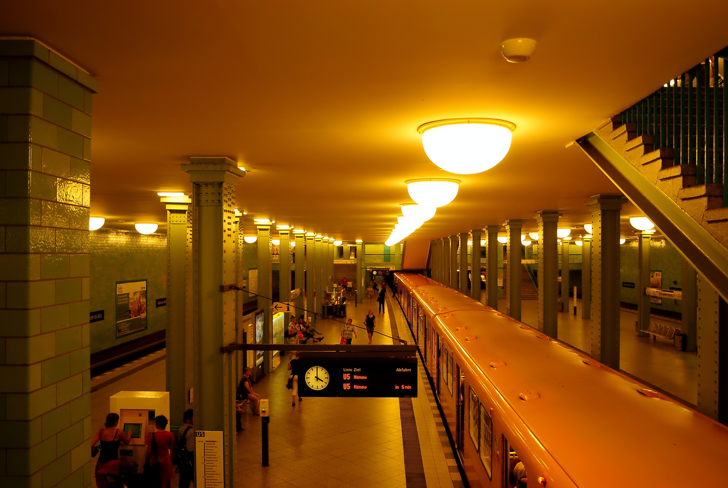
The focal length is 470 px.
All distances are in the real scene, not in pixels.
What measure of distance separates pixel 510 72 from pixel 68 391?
303cm

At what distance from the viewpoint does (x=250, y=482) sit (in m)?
7.57

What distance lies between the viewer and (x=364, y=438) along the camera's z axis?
937 cm

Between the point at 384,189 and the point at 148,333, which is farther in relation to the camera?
the point at 148,333

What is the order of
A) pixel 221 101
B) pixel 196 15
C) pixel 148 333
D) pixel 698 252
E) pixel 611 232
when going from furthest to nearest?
1. pixel 148 333
2. pixel 611 232
3. pixel 221 101
4. pixel 698 252
5. pixel 196 15

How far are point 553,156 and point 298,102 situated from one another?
10.2ft

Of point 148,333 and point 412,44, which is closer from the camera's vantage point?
point 412,44

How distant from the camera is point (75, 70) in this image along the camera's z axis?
2699 mm

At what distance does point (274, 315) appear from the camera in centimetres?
1453

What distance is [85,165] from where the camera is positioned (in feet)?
9.11

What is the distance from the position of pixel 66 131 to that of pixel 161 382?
13.3 metres

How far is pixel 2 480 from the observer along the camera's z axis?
2.31 meters

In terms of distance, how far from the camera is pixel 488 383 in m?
5.19

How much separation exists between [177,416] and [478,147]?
8225 millimetres

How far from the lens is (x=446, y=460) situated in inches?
321

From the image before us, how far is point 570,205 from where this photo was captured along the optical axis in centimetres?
963

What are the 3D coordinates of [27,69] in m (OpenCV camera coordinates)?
(-1.65, -0.85, 2.39)

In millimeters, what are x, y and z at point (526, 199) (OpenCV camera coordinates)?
(3193, -869, 9035)

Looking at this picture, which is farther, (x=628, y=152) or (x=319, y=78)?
(x=628, y=152)

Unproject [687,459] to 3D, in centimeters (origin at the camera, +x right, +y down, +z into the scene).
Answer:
(210, 140, 292)

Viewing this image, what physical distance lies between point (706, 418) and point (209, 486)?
5030 mm

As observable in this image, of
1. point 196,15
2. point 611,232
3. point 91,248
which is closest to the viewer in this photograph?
point 196,15

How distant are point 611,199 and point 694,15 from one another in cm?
623
